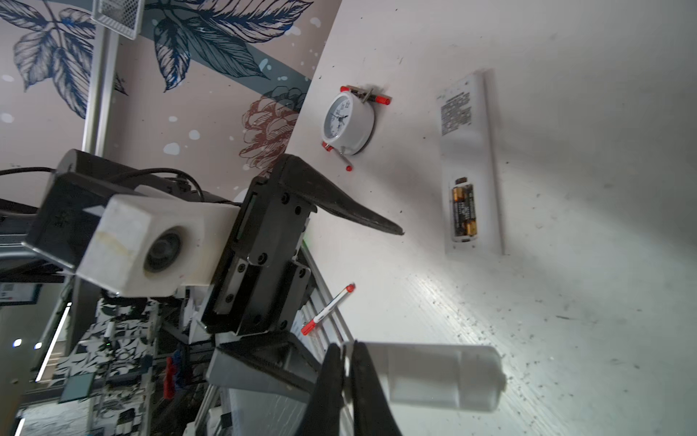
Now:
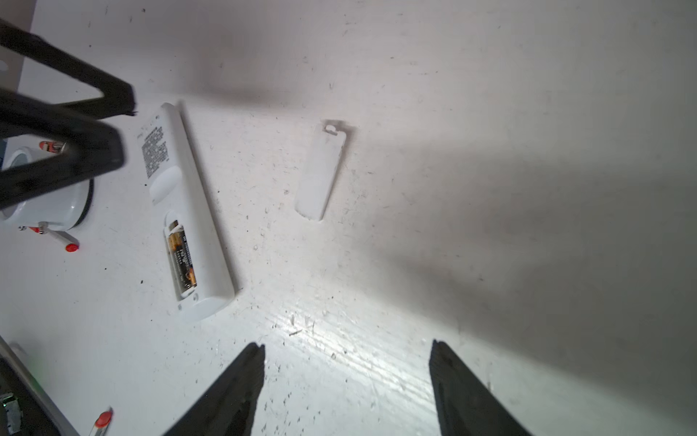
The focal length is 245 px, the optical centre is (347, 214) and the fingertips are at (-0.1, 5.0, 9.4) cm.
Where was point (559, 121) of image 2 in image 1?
out of view
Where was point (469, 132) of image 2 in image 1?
out of view
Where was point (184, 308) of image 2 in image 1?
[459, 249]
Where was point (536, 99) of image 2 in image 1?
out of view
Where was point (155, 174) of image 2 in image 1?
[452, 133]
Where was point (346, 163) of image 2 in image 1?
out of view
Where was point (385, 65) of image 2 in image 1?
out of view
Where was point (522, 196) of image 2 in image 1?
out of view
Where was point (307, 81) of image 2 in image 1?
out of view
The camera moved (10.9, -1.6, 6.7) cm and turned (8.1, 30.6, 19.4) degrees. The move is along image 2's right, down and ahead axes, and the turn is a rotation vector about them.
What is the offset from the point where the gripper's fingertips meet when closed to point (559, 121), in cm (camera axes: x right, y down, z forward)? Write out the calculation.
Same point in image 1: out of view, so can't triangulate
Estimated depth: about 12.4 cm
Right of the camera: about 10.8 cm
Down from the camera: about -4.4 cm
From the fingertips = (right, down, depth) - fingertips = (10.8, -4.4, 12.4) - (-0.1, 5.0, 9.4) = (10.9, -9.4, 3.0) cm
Is that point where the fingertips would close? no
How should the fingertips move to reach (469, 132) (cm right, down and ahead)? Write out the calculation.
Same point in image 1: out of view, so can't triangulate
Estimated depth: about 14.0 cm
Right of the camera: about 6.9 cm
Down from the camera: about -4.4 cm
From the fingertips = (right, down, depth) - fingertips = (6.9, -4.4, 14.0) - (-0.1, 5.0, 9.4) = (7.0, -9.4, 4.6) cm
Is that point where the fingertips would close? no
